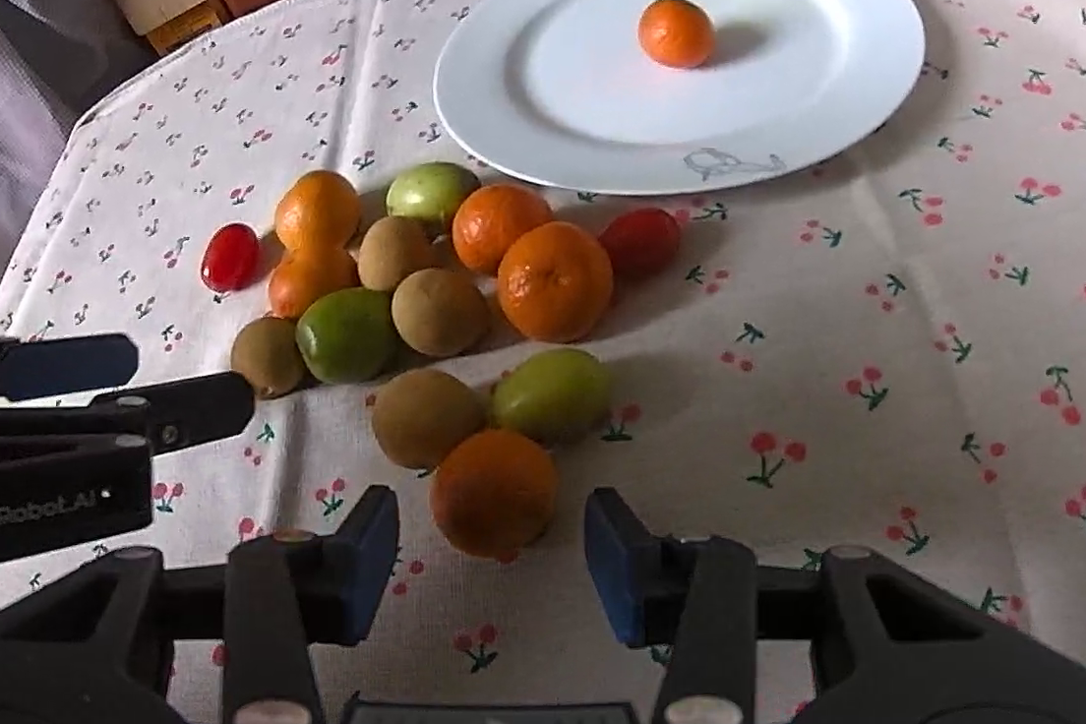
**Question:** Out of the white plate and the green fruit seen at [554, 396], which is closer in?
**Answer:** The green fruit.

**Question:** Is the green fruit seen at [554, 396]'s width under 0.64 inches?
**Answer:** No.

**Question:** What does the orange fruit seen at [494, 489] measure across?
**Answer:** 1.2 inches.

